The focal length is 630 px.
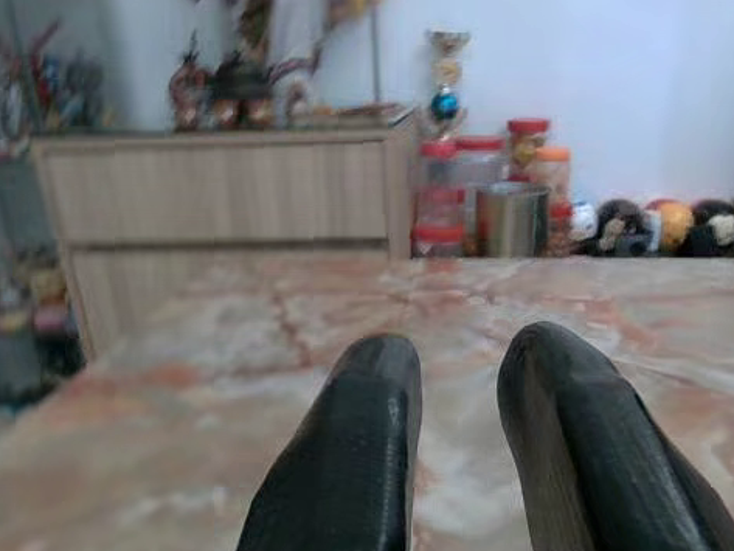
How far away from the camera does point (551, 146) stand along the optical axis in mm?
1480

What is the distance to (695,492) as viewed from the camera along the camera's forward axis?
0.194ft

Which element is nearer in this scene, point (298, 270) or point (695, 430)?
point (695, 430)

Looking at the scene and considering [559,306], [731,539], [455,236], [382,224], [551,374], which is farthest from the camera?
[455,236]

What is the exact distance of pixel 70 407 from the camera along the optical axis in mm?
528

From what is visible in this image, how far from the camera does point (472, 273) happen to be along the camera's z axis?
802 millimetres

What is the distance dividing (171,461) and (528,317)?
1.236ft

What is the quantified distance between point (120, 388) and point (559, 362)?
53.7 cm

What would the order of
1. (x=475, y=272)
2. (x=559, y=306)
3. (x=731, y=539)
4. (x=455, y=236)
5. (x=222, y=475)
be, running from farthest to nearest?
(x=455, y=236) > (x=475, y=272) > (x=559, y=306) > (x=222, y=475) > (x=731, y=539)

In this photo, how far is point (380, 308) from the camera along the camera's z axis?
0.703 metres

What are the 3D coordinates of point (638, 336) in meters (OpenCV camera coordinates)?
(0.259, 0.058, 0.577)

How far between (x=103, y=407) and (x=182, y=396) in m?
0.062

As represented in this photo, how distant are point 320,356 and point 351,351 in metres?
0.490

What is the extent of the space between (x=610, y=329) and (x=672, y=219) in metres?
0.918

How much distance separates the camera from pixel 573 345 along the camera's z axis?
8.7 centimetres

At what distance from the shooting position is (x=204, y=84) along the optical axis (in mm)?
1120

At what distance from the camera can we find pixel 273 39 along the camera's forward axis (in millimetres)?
1240

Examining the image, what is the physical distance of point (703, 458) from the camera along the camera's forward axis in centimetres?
38.7

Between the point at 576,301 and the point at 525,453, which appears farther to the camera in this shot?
the point at 576,301

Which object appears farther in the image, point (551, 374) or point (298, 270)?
point (298, 270)

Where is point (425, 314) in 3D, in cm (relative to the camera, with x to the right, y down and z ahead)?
(6.4, 4.3, 67.1)

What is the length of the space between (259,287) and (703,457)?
551 millimetres

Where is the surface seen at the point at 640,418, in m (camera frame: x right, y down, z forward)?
(0.031, 0.016, 0.068)
